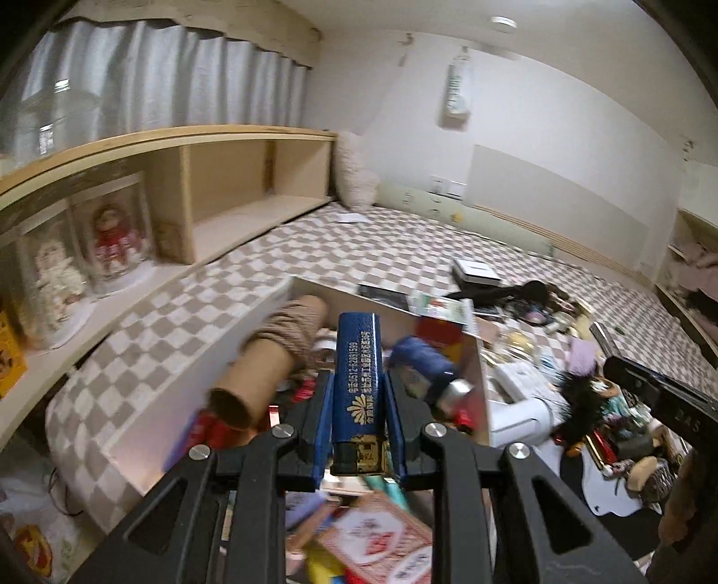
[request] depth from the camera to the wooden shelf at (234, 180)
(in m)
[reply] 0.848 metres.
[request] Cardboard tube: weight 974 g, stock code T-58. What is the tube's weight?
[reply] 974 g
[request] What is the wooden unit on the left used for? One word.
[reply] Storage
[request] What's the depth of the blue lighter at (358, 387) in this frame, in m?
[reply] 0.116 metres.
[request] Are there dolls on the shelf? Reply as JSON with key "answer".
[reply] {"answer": "yes"}
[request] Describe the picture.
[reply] A black gripper holds a small dark blue item with gold markings above an open box of odds and ends, on a checked surface in a cluttered room with shelves and a grey curtain.
